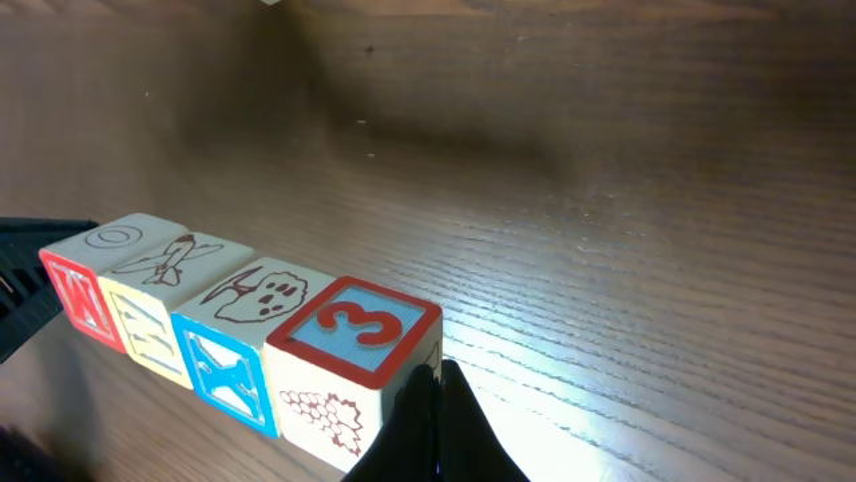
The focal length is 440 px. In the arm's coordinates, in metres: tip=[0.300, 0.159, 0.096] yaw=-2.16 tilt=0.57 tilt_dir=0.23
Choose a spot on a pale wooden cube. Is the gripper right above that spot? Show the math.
Pale wooden cube: at (345, 350)
Spot straight below the gripper: (527, 307)
Error right in the picture ~ -0.014 m
Error up in the picture ~ 0.011 m (measured parallel to the ground, though from here the point appears below the landing spot)
Picture right, in the arm's axes = (cos(yaw), sin(yaw)) = (cos(-2.16), sin(-2.16)) = (-0.556, -0.831)
Picture up, in the arm's axes = (-sin(yaw), cos(yaw)) = (0.831, -0.556)
Move = error right * picture right + error up * picture up = -0.014 * (-0.556, -0.831) + 0.011 * (0.831, -0.556) = (0.017, 0.006) m
New position = tip + move = (0.300, 0.159) + (0.017, 0.006) = (0.317, 0.165) m
Length of the move = sqrt(0.017**2 + 0.006**2) = 0.018 m
Lined up (within 0.02 m)? 0.018 < 0.02, so yes
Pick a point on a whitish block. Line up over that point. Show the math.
Whitish block: at (224, 322)
Spot straight below the gripper: (527, 307)
Error right in the picture ~ -0.046 m
Error up in the picture ~ 0.015 m (measured parallel to the ground, though from here the point appears below the landing spot)
Picture right, in the arm's axes = (cos(yaw), sin(yaw)) = (cos(-2.16), sin(-2.16)) = (-0.556, -0.831)
Picture up, in the arm's axes = (-sin(yaw), cos(yaw)) = (0.831, -0.556)
Move = error right * picture right + error up * picture up = -0.046 * (-0.556, -0.831) + 0.015 * (0.831, -0.556) = (0.038, 0.030) m
New position = tip + move = (0.300, 0.159) + (0.038, 0.030) = (0.338, 0.189) m
Length of the move = sqrt(0.038**2 + 0.030**2) = 0.048 m
Lined up already (within 0.02 m)? 0.048 >= 0.02, so no
